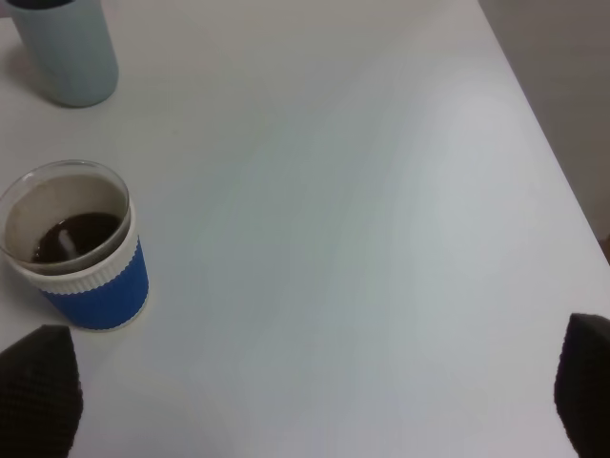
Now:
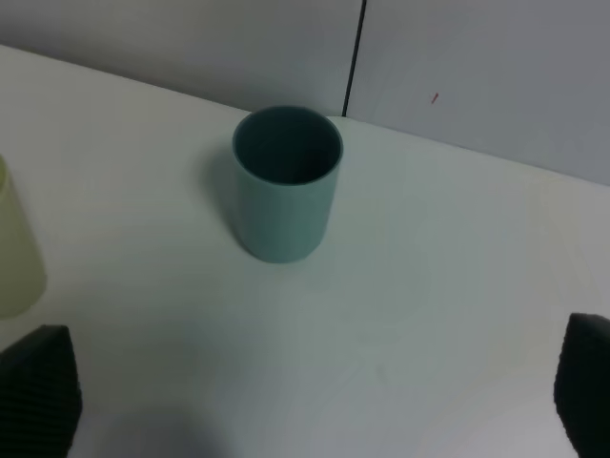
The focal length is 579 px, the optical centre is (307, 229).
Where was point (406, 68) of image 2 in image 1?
out of view
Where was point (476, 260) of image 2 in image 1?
[247, 56]
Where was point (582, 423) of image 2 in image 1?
on the gripper
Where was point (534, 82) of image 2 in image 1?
out of view
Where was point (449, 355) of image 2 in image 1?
[241, 116]
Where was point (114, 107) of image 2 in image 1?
out of view
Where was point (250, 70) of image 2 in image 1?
out of view
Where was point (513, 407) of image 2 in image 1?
[295, 132]
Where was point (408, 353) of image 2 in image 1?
[209, 123]
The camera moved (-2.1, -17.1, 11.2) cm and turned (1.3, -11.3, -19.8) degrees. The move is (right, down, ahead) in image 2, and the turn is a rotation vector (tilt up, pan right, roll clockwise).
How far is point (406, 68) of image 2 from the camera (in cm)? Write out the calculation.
Same point in image 1: out of view, so can't triangulate
Depth ≈ 47.6 cm
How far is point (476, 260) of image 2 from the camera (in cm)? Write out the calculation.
Same point in image 1: (247, 56)
Lens distortion: small
Without the rotation = (247, 56) rotated by (-1.3, 11.3, 19.8) degrees = (420, 78)
Parallax in y = 78 - 260 = -182 px
Pixels from centre = 78 - 229 = -151 px
Depth = (focal length · move down - pixels from centre · move ahead) / parallax = (579 · (-17.1) - (-151) · 11.2) / (-182) = (-9900.9 - (-1691.2)) / (-182) = -8209.7 / (-182) = 45.1 cm
